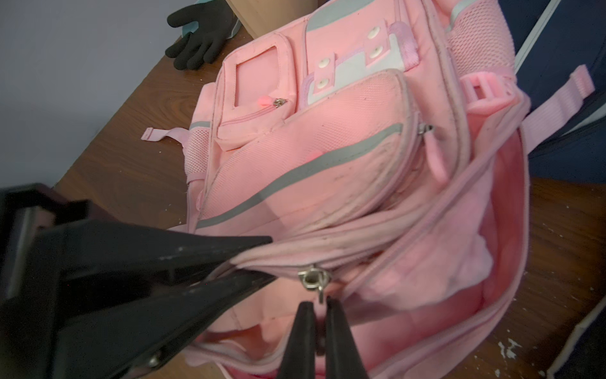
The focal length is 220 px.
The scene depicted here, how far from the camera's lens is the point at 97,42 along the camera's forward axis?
46.3 centimetres

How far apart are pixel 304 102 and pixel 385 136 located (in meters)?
0.095

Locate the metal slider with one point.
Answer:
(313,277)

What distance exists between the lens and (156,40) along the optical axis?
526 millimetres

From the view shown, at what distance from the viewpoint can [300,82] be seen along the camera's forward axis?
213 millimetres

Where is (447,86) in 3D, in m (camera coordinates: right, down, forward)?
(0.088, -0.059, 0.130)

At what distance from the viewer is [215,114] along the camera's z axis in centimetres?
25.9

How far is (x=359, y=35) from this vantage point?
18.7 centimetres

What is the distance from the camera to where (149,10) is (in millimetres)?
498

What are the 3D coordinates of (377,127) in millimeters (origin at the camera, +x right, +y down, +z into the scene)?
(45, -35, 129)

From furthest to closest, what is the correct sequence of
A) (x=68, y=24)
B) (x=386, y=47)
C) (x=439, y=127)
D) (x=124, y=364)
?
(x=68, y=24) > (x=386, y=47) > (x=439, y=127) > (x=124, y=364)

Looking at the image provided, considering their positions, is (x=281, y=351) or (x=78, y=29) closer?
(x=281, y=351)

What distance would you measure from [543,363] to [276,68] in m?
0.354

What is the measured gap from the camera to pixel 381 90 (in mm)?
138

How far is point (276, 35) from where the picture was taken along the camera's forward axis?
244mm

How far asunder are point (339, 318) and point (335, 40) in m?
0.213

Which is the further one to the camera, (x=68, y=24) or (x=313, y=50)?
(x=68, y=24)

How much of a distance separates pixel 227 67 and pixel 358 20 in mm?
168
